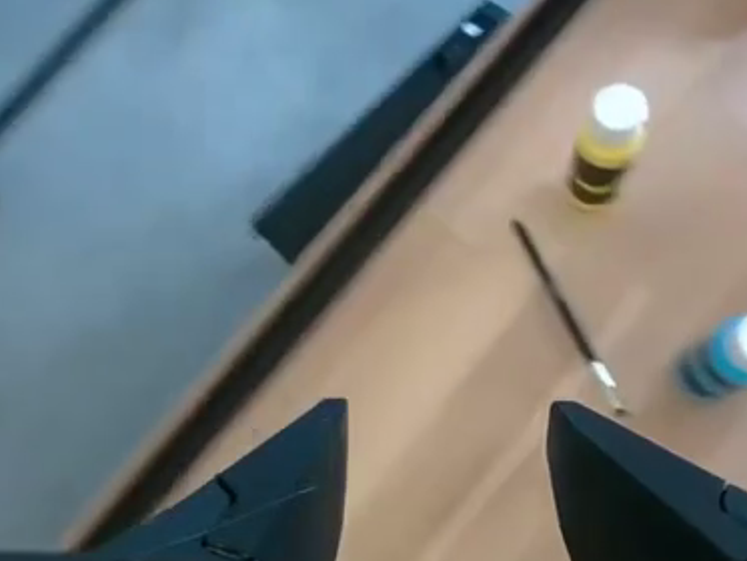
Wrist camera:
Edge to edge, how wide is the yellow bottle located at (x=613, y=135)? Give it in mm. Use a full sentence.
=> Edge to edge, the yellow bottle located at (x=613, y=135) spans 33 millimeters.
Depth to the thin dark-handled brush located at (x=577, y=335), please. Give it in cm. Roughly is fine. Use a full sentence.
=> Seen from the camera, the thin dark-handled brush located at (x=577, y=335) lies at a depth of 40 centimeters.
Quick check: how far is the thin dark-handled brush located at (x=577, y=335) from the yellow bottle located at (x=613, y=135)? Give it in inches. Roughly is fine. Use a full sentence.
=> As the crow flies, the thin dark-handled brush located at (x=577, y=335) to the yellow bottle located at (x=613, y=135) is 5 inches.
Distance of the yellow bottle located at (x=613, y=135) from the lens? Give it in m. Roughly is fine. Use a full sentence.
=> From the viewpoint of this photo, the yellow bottle located at (x=613, y=135) is 0.34 meters away.
